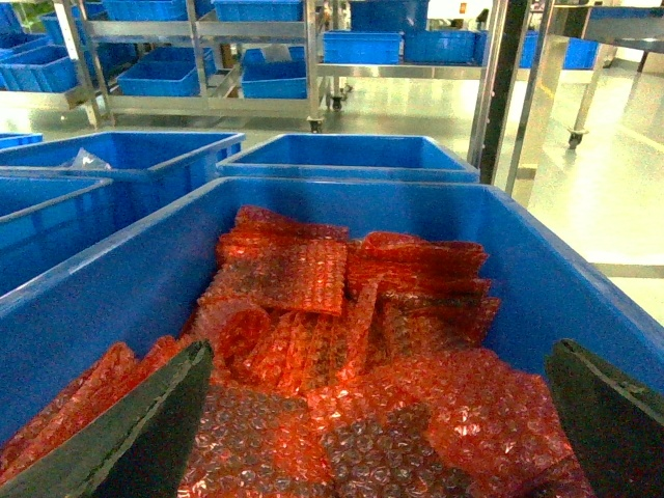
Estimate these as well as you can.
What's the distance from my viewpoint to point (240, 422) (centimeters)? The depth is 24.3 cm.
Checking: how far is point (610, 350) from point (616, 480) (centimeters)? It's about 19.8 cm.
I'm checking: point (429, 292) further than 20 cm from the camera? Yes.
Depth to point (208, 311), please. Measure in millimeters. Roughly 362 mm from the viewpoint.
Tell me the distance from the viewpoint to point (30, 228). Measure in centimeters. I'd say 41.1 cm.
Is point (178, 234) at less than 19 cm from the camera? No.
